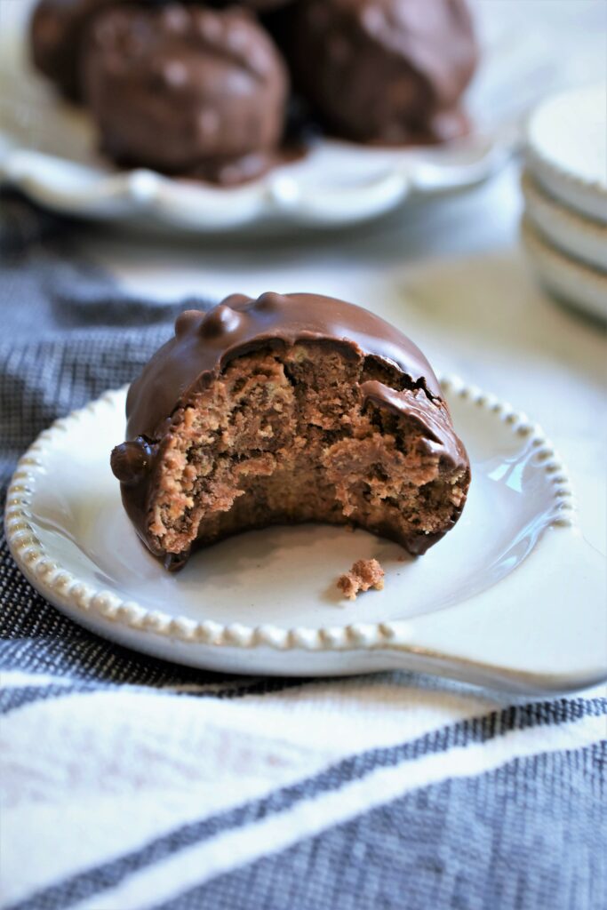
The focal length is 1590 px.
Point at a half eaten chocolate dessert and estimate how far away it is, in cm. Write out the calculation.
Pixel: (289, 429)
Edge pixels: (127, 429), (452, 429)
Apparent size = 452 - 127 = 325 px
Physical size ≈ 4.6 cm
Distance = focal length · physical size / apparent size = 1590 · 4.6 / 325 = 22.5 cm
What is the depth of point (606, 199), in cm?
28.3
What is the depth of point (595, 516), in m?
0.25
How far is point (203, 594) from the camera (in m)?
0.22
